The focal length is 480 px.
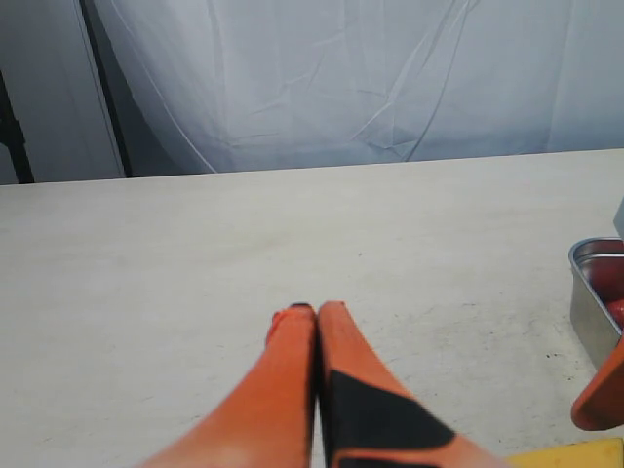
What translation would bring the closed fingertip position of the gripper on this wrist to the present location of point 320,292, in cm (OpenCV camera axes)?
(0.8, 4.3, 32.9)

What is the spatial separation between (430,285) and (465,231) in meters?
0.109

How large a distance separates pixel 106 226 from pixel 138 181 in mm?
126

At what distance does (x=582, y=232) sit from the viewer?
1.699 feet

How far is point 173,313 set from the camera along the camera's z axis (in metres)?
0.433

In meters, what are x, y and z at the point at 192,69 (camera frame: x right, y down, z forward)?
(-0.171, -0.207, 0.700)

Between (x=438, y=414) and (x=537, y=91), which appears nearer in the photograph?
(x=438, y=414)

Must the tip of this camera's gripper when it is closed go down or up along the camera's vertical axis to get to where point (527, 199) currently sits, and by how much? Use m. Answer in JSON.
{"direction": "up", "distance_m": 0.048}

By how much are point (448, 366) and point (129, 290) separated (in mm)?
301

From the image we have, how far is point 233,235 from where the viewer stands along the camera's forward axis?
0.545 meters

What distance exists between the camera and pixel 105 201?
2.098 feet

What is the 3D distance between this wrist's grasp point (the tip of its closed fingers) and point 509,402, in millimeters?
274

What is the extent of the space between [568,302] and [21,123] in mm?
805

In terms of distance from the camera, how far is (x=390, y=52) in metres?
0.694

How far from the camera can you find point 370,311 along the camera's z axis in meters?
0.423

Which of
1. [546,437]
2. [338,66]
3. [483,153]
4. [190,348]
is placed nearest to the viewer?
[546,437]

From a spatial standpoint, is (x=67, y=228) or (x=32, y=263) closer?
(x=32, y=263)

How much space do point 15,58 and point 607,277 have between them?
81.8 cm

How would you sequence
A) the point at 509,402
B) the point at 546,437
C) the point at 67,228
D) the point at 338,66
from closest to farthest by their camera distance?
the point at 546,437, the point at 509,402, the point at 67,228, the point at 338,66

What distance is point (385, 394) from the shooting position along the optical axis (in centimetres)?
7.7

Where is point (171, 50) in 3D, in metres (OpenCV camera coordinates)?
(-0.199, -0.232, 0.691)

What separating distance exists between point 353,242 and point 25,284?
33.6cm

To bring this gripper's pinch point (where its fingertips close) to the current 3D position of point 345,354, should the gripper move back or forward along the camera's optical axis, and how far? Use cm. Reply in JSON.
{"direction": "back", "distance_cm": 3.0}

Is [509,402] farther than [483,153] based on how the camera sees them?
No

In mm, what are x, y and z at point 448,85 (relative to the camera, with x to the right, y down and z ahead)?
(205, -189, 719)

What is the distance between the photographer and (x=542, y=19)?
2.218 feet

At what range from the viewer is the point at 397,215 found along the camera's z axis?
0.568 meters
